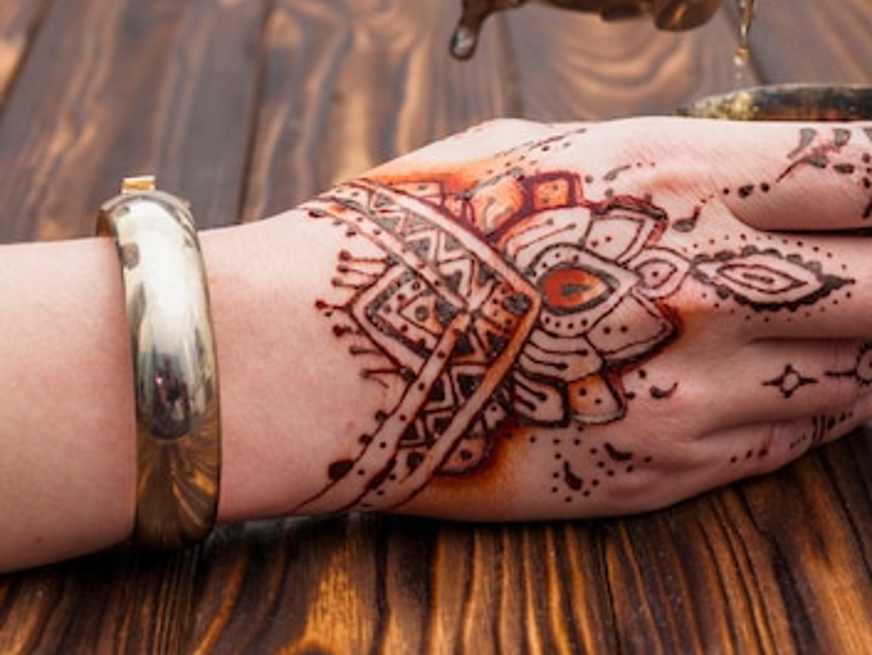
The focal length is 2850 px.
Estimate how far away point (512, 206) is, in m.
0.644
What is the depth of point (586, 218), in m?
0.640
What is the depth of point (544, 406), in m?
0.631
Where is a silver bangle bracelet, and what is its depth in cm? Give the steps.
Location: (166, 367)
Endpoints: (151, 179), (186, 545)
Size in pixels = sqrt((186 - 151)^2 + (545 - 179)^2) = 368 px
Actual size ≈ 7.8 cm
Distance = focal length * actual size / size in pixels = 2850 * 7.8 / 368 = 60.4 cm
